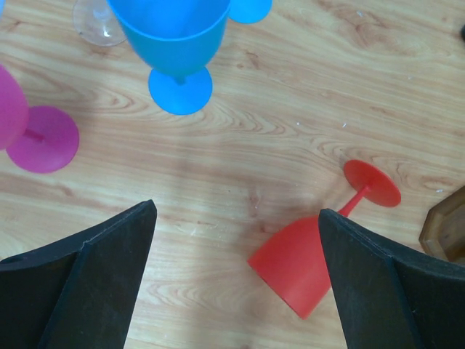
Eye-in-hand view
**Question:** Looking at this photo, what's the depth of the stem at 359,198?
**Answer:** 32.6 cm

**Question:** Does aligning the hand with the stem at 359,198 involve moving right?
**Answer:** yes

